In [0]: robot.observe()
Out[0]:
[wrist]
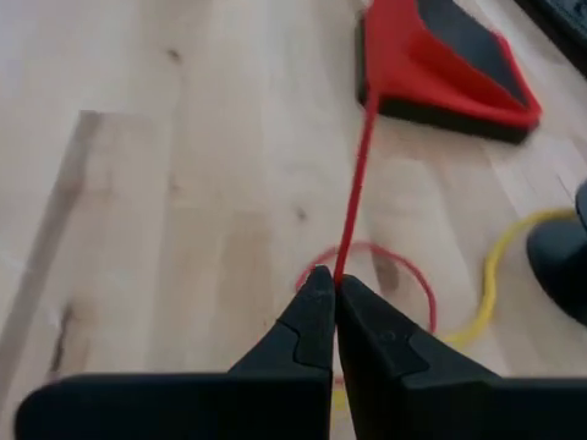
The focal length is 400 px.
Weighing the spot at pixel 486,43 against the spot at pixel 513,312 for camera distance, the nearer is the spot at pixel 513,312.
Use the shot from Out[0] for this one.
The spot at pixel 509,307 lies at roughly 6.6 in from the camera.
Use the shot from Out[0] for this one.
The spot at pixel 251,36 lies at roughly 10.2 in from the camera.
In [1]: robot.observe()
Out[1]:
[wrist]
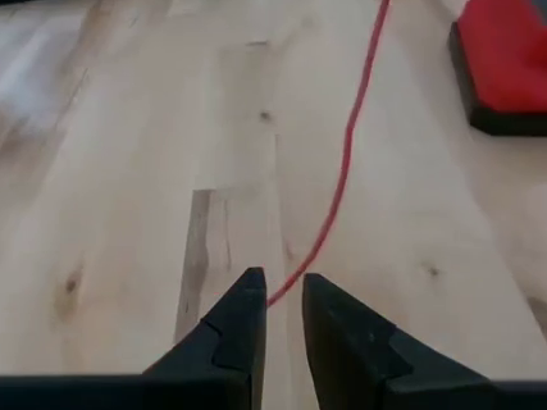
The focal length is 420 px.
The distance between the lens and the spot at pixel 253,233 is 7.5 in.
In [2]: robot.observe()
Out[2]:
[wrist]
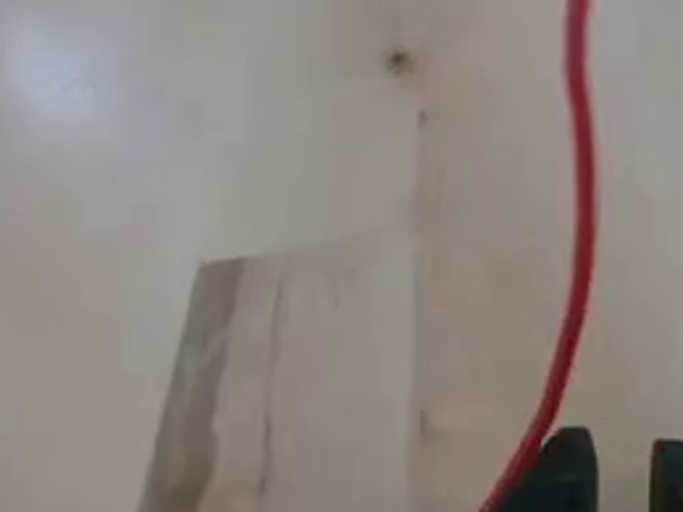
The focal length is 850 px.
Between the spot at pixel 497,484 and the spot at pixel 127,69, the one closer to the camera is the spot at pixel 497,484.
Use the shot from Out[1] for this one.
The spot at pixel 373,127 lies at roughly 9.2 in from the camera.
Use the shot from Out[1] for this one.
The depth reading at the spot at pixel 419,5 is 13.1 in.
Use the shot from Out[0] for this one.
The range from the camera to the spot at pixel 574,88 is 12.0 in.
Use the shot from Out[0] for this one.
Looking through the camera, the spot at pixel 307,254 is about 6.5 in away.
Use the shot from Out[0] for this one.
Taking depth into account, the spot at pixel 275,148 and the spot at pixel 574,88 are 10.3 in apart.
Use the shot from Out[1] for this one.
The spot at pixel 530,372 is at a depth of 5.5 in.
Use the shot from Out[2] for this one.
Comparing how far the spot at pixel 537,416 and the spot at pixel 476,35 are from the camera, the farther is the spot at pixel 476,35.
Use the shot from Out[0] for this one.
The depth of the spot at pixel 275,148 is 7.9 in.
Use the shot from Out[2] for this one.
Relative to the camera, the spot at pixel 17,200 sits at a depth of 8.3 in.
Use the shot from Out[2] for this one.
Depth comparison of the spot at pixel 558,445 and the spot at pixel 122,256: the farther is the spot at pixel 122,256.
